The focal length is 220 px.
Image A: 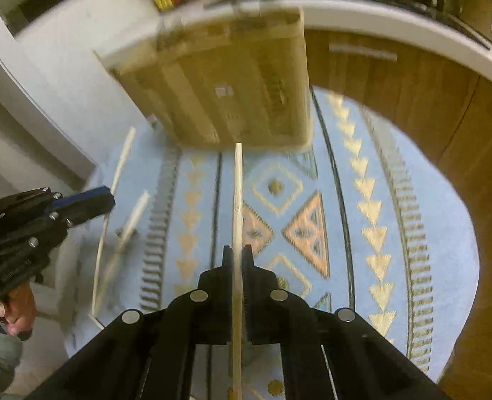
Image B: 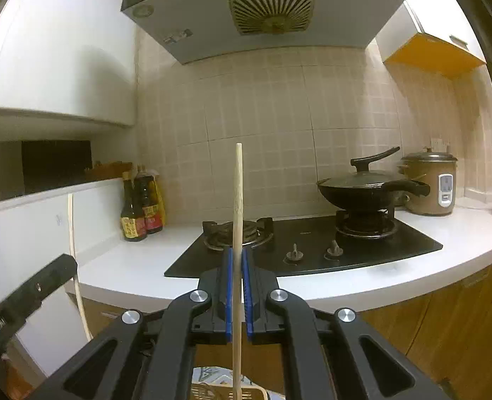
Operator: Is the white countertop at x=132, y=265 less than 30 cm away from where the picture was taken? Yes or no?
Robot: No
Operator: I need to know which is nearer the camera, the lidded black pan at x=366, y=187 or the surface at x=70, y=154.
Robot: The lidded black pan at x=366, y=187
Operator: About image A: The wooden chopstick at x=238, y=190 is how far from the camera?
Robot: 13.7 cm
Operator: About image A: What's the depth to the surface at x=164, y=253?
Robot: 23.3 cm
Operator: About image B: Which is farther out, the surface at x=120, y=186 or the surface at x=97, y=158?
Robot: The surface at x=97, y=158
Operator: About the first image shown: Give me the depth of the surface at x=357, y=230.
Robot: 19.0 cm
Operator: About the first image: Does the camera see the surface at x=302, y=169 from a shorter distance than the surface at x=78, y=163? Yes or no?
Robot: Yes
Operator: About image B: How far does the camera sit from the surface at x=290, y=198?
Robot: 90.8 cm
